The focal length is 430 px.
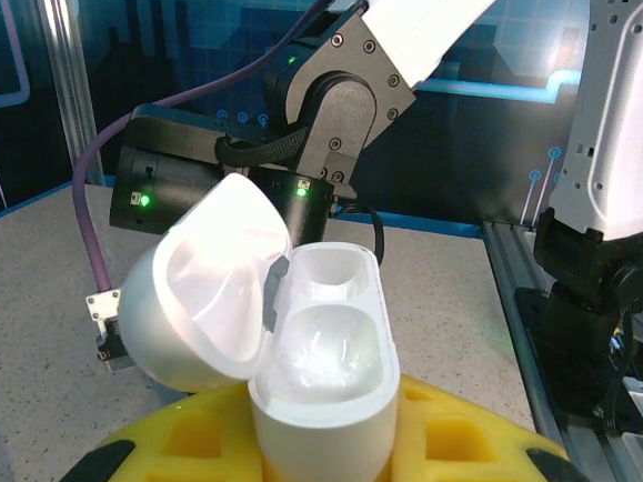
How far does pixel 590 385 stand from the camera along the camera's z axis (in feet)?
1.239

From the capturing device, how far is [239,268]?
0.072 metres

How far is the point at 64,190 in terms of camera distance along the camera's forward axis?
28.89 inches

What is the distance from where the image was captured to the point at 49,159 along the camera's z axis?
74.9cm

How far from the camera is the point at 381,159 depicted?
2.323 feet

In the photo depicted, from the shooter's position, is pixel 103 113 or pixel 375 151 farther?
pixel 103 113

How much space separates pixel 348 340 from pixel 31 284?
534 mm

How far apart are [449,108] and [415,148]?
0.077m

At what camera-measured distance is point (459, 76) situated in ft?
2.072

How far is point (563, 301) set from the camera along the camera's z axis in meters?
0.400

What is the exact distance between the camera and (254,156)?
0.227m

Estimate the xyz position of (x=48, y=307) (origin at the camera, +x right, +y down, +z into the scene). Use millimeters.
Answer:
(-287, 69, 451)

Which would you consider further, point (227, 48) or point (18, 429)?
point (227, 48)

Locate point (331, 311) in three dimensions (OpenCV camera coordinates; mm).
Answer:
(2, 11, 71)

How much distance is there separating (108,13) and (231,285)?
0.807 m

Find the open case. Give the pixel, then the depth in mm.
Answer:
(330, 353), 64 mm

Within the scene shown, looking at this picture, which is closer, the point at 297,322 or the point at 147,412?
the point at 297,322

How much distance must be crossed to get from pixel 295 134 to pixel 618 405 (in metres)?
0.355
